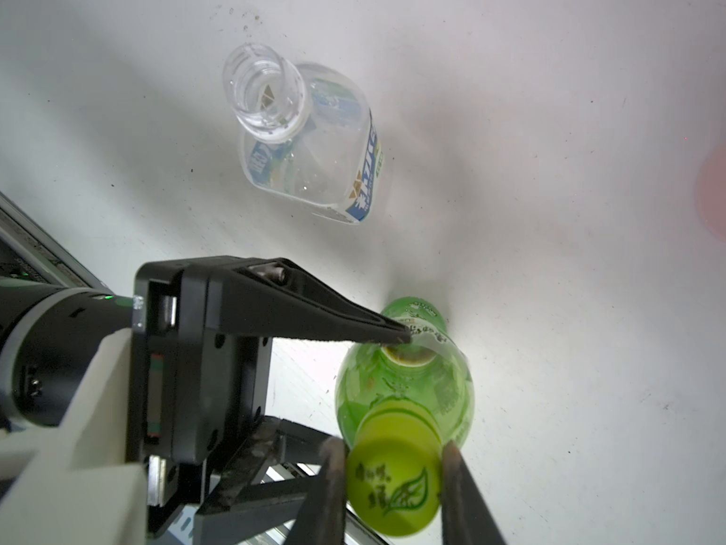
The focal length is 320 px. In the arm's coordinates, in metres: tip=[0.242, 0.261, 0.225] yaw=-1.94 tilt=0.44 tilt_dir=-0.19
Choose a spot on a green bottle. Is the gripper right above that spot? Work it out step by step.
Green bottle: at (405, 387)
Going straight down, the gripper lands at: (393, 462)
Offset right in the picture ≈ 0.002 m
Offset up in the picture ≈ 0.009 m
Picture right, in the arm's axes = (cos(yaw), sin(yaw)) = (cos(-1.94), sin(-1.94)) = (-0.361, -0.933)
Picture up, in the arm's axes = (-sin(yaw), cos(yaw)) = (0.933, -0.361)
Move = offset right * picture right + offset up * picture up = 0.002 * (-0.361, -0.933) + 0.009 * (0.933, -0.361) = (0.008, -0.005) m
Goal = tip + move = (0.242, 0.261) + (0.008, -0.005) = (0.250, 0.256) m
Distance to move = sqrt(0.008^2 + (-0.005)^2) = 0.009 m
Lined up (within 0.02 m)? 0.009 < 0.02, so yes
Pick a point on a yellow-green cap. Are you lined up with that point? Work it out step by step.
Yellow-green cap: at (395, 454)
Going straight down, the gripper lands at: (393, 462)
Offset right in the picture ≈ 0.001 m
Offset up in the picture ≈ 0.006 m
Picture right, in the arm's axes = (cos(yaw), sin(yaw)) = (cos(-1.94), sin(-1.94)) = (-0.361, -0.933)
Picture up, in the arm's axes = (-sin(yaw), cos(yaw)) = (0.933, -0.361)
Move = offset right * picture right + offset up * picture up = 0.001 * (-0.361, -0.933) + 0.006 * (0.933, -0.361) = (0.005, -0.003) m
Goal = tip + move = (0.242, 0.261) + (0.005, -0.003) = (0.247, 0.258) m
Distance to move = sqrt(0.005^2 + (-0.003)^2) = 0.006 m
Lined up (within 0.02 m)? 0.006 < 0.02, so yes
